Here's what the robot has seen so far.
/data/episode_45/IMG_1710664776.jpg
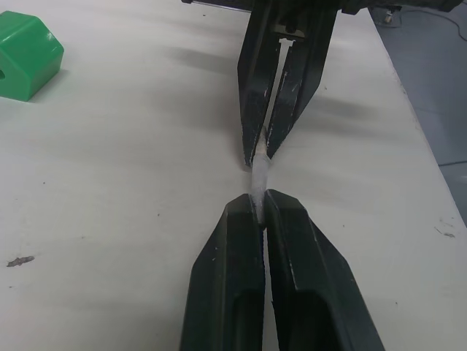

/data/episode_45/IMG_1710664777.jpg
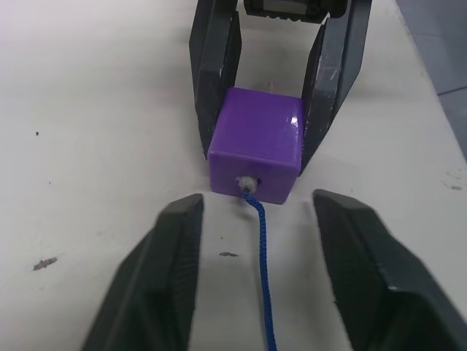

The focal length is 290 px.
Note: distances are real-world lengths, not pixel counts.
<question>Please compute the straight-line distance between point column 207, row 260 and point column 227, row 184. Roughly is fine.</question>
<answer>26 mm.</answer>
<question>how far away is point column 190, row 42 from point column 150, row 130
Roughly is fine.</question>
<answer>41 mm.</answer>
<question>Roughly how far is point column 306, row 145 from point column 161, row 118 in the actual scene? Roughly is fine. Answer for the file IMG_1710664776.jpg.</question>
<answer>65 mm.</answer>
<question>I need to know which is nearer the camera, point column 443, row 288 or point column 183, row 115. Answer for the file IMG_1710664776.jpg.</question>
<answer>Point column 443, row 288.</answer>
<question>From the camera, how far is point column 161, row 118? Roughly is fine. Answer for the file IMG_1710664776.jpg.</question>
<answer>127 mm.</answer>
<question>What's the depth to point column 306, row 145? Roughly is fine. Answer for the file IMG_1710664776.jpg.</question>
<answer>127 mm.</answer>
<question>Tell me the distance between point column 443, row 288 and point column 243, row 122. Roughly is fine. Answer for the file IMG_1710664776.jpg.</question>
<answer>90 mm.</answer>
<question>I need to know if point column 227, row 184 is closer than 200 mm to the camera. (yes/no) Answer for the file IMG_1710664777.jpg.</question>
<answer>Yes.</answer>
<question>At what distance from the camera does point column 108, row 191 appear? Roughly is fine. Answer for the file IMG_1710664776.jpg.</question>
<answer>103 mm.</answer>
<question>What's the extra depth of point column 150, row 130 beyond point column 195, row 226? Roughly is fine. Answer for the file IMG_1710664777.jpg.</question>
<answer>39 mm.</answer>
